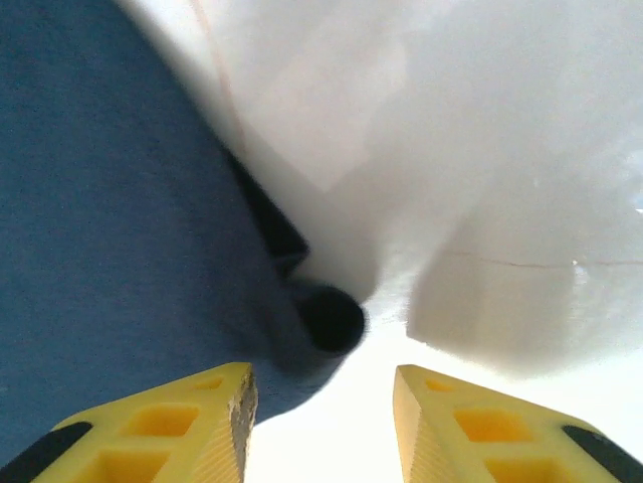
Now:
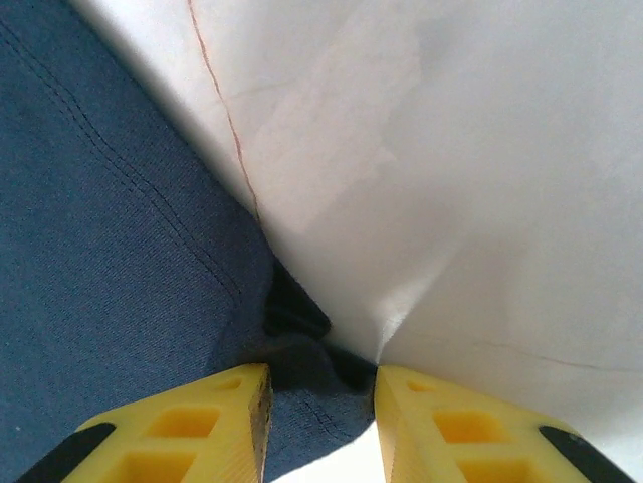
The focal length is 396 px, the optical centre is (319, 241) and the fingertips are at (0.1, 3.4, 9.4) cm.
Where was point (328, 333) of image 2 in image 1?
[308, 256]
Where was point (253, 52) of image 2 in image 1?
out of view
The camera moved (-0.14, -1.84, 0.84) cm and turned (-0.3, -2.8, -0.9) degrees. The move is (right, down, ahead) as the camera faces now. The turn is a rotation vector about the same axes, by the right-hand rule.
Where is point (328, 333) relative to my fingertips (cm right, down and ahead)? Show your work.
Same point in image 1: (308, 256)
Lens distortion: small
Corrected for the turn = (308, 256) rotated by (0.3, 2.8, 0.9) degrees = (327, 254)
Parallax in y = 254 - 333 = -79 px
Pixels from centre = 254 - 241 = 13 px
Depth = (focal length * move down - pixels from centre * move ahead) / parallax = (396 * (-1.84) - 13 * 0.84) / (-79) = (-728.64 - 10.92) / (-79) = -739.56 / (-79) = 9.4 cm
Right of the camera = (x - centre x) * depth / focal length = (328 - 319) * 9.4 / 396 = 0.2 cm
Down from the camera = (y - centre y) * depth / focal length = (333 - 241) * 9.4 / 396 = 2.2 cm
From the fingertips = (right, down, depth) - fingertips = (0.2, 2.2, 9.4) - (0.1, 3.4, 9.4) = (0.1, -1.2, 0.0) cm
Between the fingers? maybe
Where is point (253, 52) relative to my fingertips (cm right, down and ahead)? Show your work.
Same point in image 1: out of view, so can't triangulate
Depth by eye: about 7.5 cm
Right of the camera = (x - centre x) * depth / focal length = (253 - 319) * 7.5 / 396 = -1.2 cm
Down from the camera = (y - centre y) * depth / focal length = (52 - 241) * 7.5 / 396 = -3.6 cm
From the fingertips = (right, down, depth) - fingertips = (-1.2, -3.6, 7.5) - (0.1, 3.4, 9.4) = (-1.3, -7.0, -1.9) cm
Between the fingers? no
